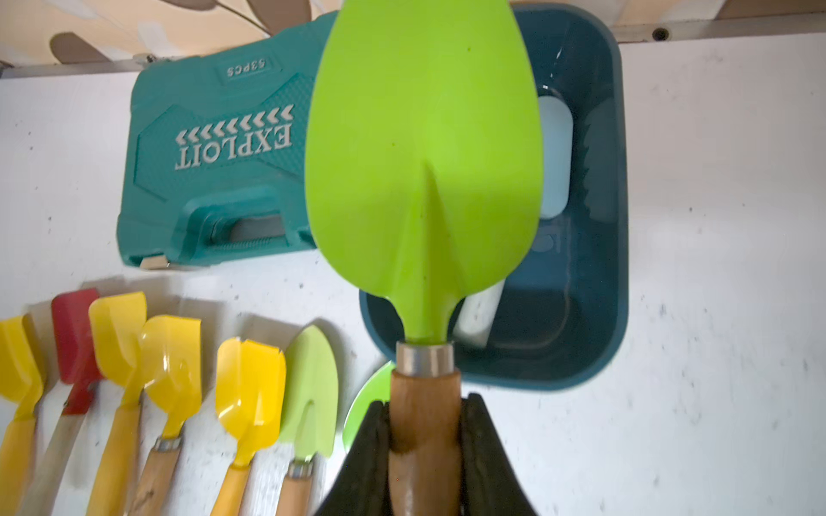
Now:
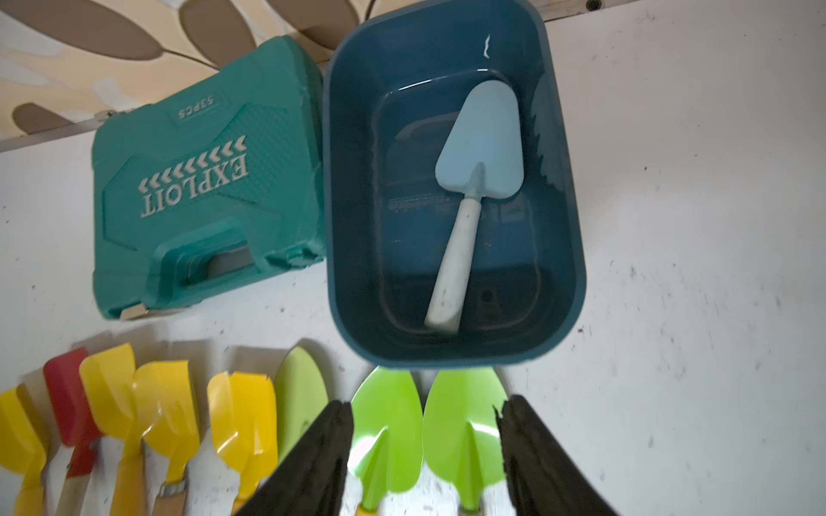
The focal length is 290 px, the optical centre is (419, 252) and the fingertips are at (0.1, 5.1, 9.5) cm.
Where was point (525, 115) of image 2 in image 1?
[578, 140]
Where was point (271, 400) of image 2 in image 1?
[281, 375]
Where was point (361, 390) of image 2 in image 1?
[372, 380]
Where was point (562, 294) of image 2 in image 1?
[592, 326]
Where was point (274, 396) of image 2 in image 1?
[284, 371]
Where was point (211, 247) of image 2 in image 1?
[241, 212]
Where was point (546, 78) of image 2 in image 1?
[613, 104]
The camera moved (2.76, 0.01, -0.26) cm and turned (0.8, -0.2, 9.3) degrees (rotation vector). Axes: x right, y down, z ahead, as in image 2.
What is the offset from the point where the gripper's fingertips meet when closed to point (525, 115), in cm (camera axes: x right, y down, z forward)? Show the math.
Same point in image 1: (578, 140)
Lens distortion: small
With the camera's turn undone = (578, 140) rotated by (-0.8, 0.2, -9.3) degrees = (559, 120)
Disparity in x = 559 − 525 = 34 px
Pixels from centre = 559 − 419 = 140 px
Depth = (focal length × move right − pixels from centre × move ahead) ÷ disparity = (290 × 2.76 − 140 × (-0.26)) ÷ 34 = (800.4 − (-36.4)) ÷ 34 = 836.8 ÷ 34 = 24.6 cm
Right of the camera ≈ 9.0 cm
Down from the camera ≈ -10.8 cm
Offset = (right, down, depth) − fingertips = (9.0, -10.8, 24.6) − (0.1, 5.1, 9.5) = (8.9, -15.9, 15.1) cm
Would closing now pinch that exact spot? no
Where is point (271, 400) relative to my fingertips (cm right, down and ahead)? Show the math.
Same point in image 1: (281, 375)
Lens distortion: small
With the camera's turn undone = (281, 375) rotated by (-0.8, 0.2, -9.3) degrees = (303, 400)
Disparity in x = 303 − 271 = 32 px
Pixels from centre = 303 − 419 = -116 px
Depth = (focal length × move right − pixels from centre × move ahead) ÷ disparity = (290 × 2.76 − (-116) × (-0.26)) ÷ 32 = (800.4 − 30.16) ÷ 32 = 770.24 ÷ 32 = 24.1 cm
Right of the camera ≈ -12.3 cm
Down from the camera ≈ 11.6 cm
Offset = (right, down, depth) − fingertips = (-12.3, 11.6, 24.1) − (0.1, 5.1, 9.5) = (-12.4, 6.5, 14.6) cm
Would closing now pinch that exact spot? no
